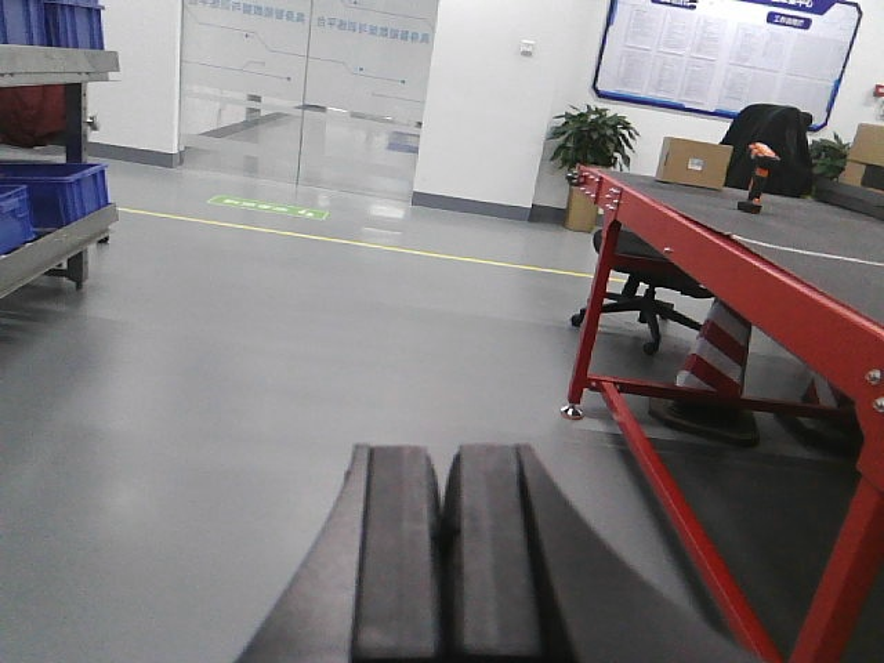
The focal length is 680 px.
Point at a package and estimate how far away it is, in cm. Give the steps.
Location: (688, 162)
Edge pixels: (661, 158), (727, 168)
Span in pixels = √((727 − 661)² + (168 − 158)²) = 67 px
Real span ≈ 23.6 cm
Distance from the camera = focal length × real span ÷ span in pixels = 680 × 23.6 ÷ 67 = 239.5 cm
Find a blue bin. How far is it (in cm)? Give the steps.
Location: (17, 231)
Edge pixels: (17, 187), (17, 246)
Span in pixels = 246 − 187 = 59 px
Real span ≈ 16.8 cm
Distance from the camera = focal length × real span ÷ span in pixels = 680 × 16.8 ÷ 59 = 193.6 cm
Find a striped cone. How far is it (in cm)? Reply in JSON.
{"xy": [713, 366], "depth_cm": 222.9}
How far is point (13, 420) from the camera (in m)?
1.76
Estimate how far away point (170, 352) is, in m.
2.26
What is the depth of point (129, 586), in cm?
130.0
